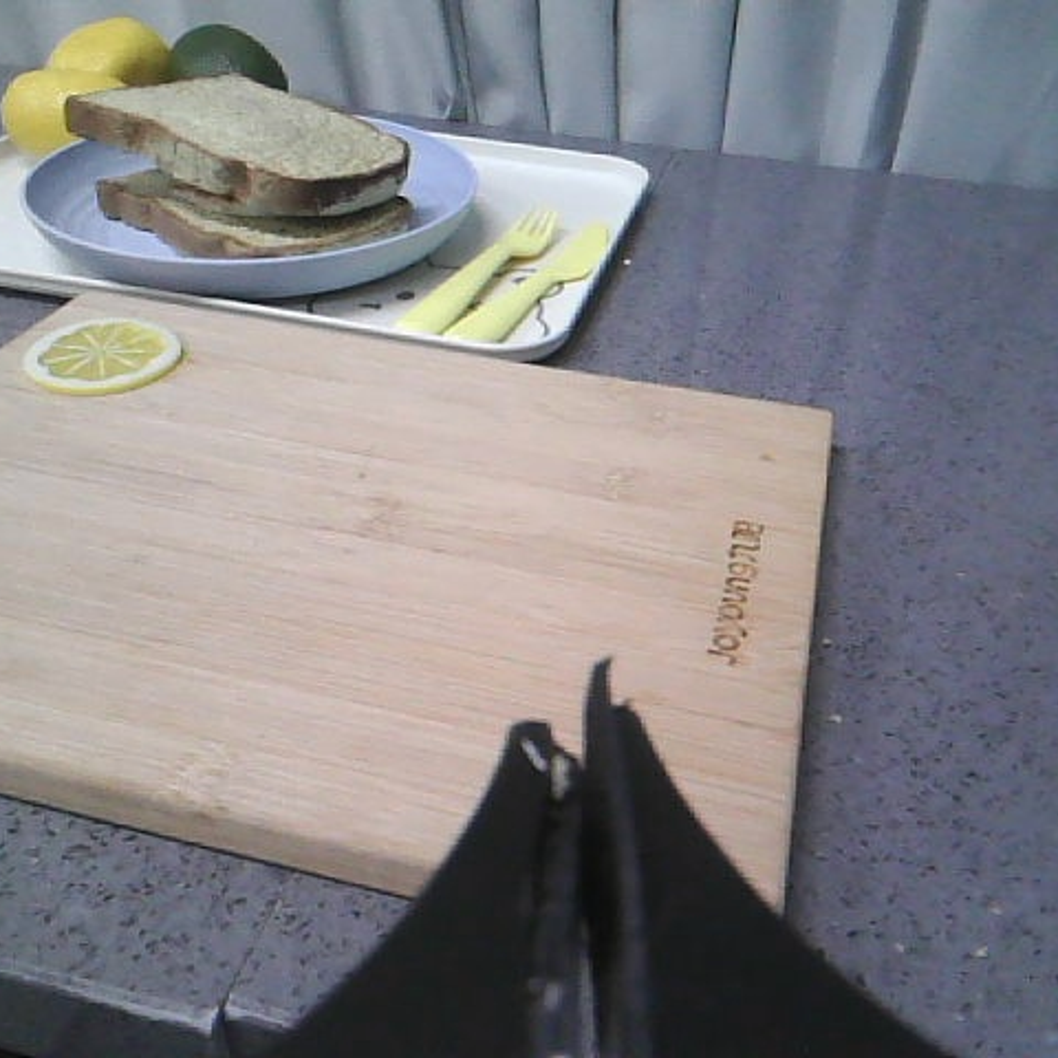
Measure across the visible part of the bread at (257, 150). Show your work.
True size ≈ 15.6 cm
Endpoints: (89, 93), (393, 197)
Size in the image = √((393 - 89)² + (197 - 93)²) = 321 px
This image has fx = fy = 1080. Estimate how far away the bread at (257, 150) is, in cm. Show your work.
Depth = focal length · true size / size in the image = 1080 · 15.6 / 321 = 52.5 cm
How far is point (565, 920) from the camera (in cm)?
8.6
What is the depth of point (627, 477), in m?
0.39
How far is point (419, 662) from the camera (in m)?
0.31
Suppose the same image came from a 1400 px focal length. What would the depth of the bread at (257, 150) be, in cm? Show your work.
Depth = focal length · true size / size in the image = 1400 · 15.6 / 321 = 68.0 cm
